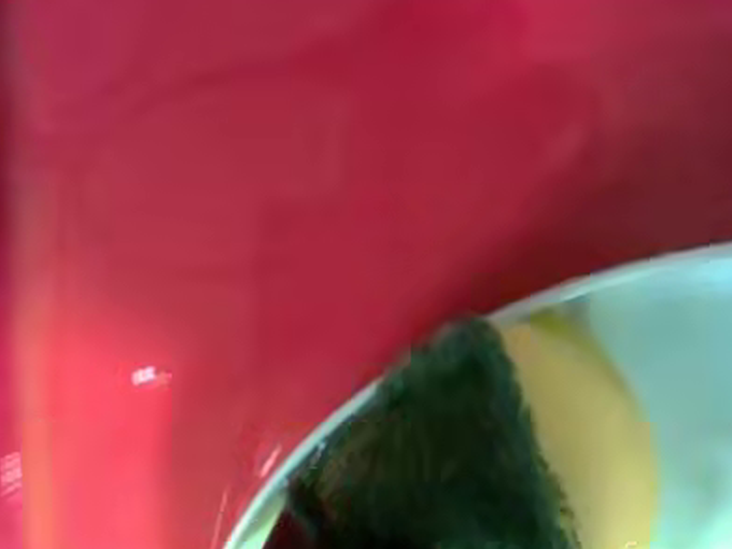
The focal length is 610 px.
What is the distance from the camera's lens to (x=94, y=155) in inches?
3.77

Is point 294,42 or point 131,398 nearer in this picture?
point 294,42

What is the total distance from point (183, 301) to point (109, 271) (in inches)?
0.53

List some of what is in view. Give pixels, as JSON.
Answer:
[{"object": "yellow-and-green sponge", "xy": [445, 467]}]

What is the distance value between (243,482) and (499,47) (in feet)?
0.287

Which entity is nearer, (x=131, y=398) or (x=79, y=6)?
(x=79, y=6)

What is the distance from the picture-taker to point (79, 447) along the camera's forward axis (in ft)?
0.374

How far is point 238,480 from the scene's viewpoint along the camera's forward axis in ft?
0.373

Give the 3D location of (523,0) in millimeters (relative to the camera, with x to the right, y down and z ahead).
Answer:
(22, -38, 86)

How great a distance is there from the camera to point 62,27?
9.0 cm

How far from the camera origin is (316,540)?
0.226ft

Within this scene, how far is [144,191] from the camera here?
97 mm

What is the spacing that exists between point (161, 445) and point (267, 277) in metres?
0.041

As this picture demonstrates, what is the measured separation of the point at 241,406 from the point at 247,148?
0.151 ft

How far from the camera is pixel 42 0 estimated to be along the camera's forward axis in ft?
0.291

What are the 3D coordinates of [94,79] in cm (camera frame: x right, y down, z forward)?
(-4.2, -3.0, 9.2)

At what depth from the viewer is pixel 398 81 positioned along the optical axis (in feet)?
0.295
